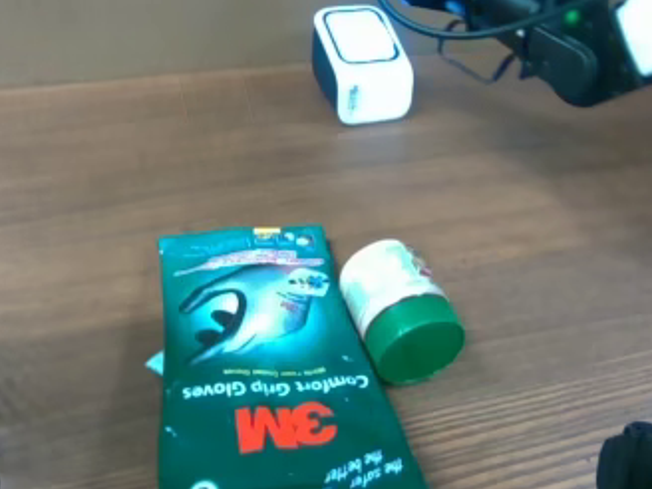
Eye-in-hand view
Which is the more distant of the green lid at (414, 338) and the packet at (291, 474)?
green lid
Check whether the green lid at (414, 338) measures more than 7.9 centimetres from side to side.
Nope
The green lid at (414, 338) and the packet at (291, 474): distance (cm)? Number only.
12.7
